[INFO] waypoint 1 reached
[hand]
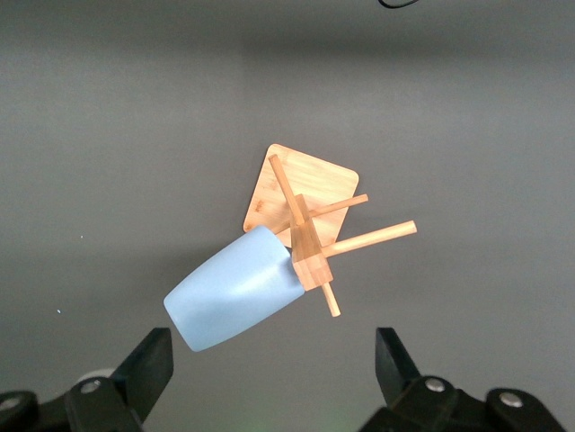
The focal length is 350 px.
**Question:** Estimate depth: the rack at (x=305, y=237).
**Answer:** approximately 328 millimeters

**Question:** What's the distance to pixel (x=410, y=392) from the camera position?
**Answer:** approximately 107 millimeters

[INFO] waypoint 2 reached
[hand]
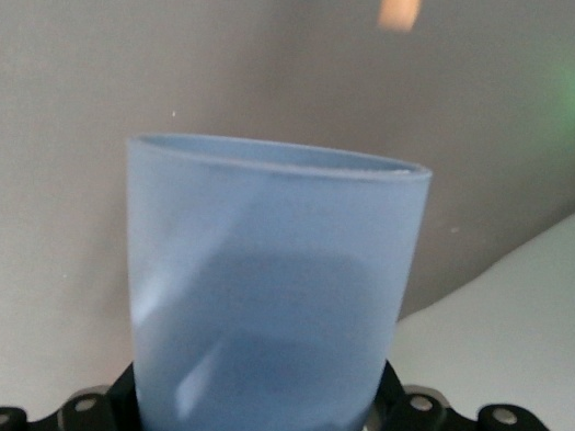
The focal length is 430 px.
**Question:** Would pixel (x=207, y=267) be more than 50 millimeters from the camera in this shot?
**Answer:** yes

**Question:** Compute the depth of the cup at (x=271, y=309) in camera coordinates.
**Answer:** approximately 96 millimeters

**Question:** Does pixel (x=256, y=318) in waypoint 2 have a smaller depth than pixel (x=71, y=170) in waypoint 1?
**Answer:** yes

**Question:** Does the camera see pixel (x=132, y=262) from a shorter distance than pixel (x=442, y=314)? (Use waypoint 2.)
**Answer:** yes

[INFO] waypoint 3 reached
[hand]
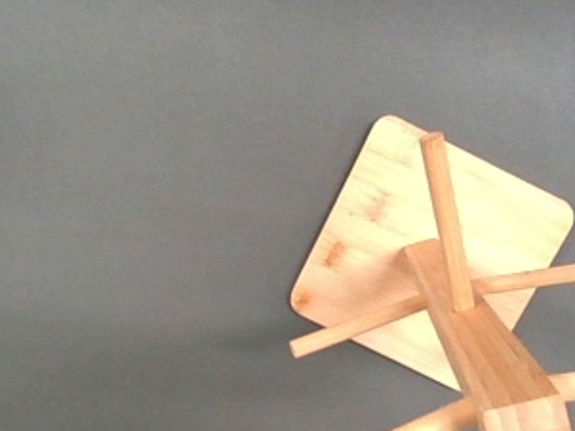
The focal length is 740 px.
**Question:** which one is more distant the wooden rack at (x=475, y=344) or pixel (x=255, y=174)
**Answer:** pixel (x=255, y=174)

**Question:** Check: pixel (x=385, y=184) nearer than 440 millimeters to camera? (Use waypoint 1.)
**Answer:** no

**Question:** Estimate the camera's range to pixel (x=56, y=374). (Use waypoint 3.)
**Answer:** approximately 585 millimeters

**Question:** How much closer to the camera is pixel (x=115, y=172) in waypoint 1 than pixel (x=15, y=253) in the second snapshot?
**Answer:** 115 millimeters

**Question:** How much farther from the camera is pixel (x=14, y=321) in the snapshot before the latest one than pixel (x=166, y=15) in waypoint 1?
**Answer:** 324 millimeters

